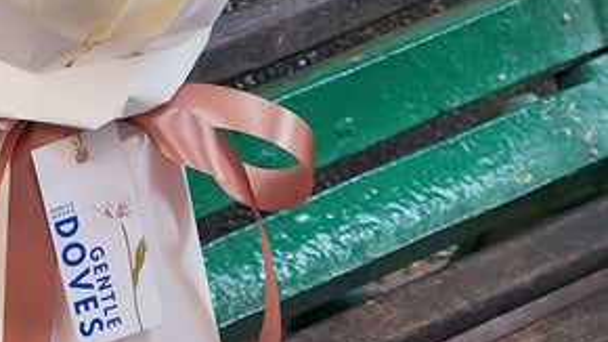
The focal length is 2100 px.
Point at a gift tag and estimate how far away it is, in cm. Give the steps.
Pixel: (97, 236)
Edges: (76, 137), (120, 338)
Size in the image = sqrt((120 - 76)**2 + (338 - 137)**2) = 206 px
Physical size ~ 9.0 cm
Distance = focal length * physical size / size in the image = 2100 * 9.0 / 206 = 91.7 cm
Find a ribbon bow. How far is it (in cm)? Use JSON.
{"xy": [34, 240], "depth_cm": 92.1}
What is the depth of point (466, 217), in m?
1.130
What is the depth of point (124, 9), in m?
0.854
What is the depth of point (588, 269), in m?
1.125
